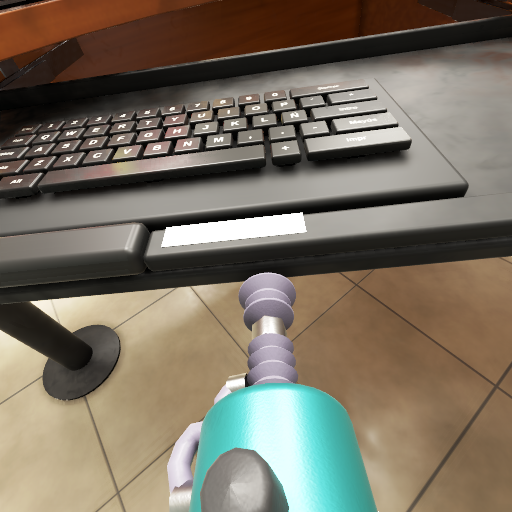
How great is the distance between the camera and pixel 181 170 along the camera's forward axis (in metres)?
0.155

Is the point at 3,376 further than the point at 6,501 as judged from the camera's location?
Yes

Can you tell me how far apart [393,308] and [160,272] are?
2.747 ft

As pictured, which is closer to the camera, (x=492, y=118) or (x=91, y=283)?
(x=91, y=283)

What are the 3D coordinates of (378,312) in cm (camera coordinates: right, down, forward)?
(35.6, 16.4, 82.6)

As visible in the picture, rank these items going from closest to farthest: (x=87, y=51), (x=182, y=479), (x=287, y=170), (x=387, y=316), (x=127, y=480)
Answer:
(x=182, y=479), (x=287, y=170), (x=87, y=51), (x=127, y=480), (x=387, y=316)

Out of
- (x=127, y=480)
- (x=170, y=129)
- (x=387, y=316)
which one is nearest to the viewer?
(x=170, y=129)

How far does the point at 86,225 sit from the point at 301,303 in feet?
2.563

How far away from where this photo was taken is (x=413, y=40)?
0.284 meters

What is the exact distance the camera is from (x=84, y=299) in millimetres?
985

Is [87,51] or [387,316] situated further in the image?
[387,316]

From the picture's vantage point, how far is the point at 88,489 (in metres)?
0.632

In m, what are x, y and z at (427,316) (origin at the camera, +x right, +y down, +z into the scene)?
(0.483, 0.170, 0.801)

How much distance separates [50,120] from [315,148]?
0.930 ft

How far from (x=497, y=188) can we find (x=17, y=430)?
105.7 centimetres

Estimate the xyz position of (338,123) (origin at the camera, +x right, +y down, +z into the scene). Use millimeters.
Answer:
(48, -77, 166)

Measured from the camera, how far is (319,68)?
291mm

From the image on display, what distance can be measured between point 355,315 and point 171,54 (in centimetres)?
82.8

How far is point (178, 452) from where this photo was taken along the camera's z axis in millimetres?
77

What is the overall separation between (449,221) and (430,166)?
0.126ft

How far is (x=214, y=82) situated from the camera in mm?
301

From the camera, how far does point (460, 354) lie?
72.5cm

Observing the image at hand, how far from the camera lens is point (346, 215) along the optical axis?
13.0cm
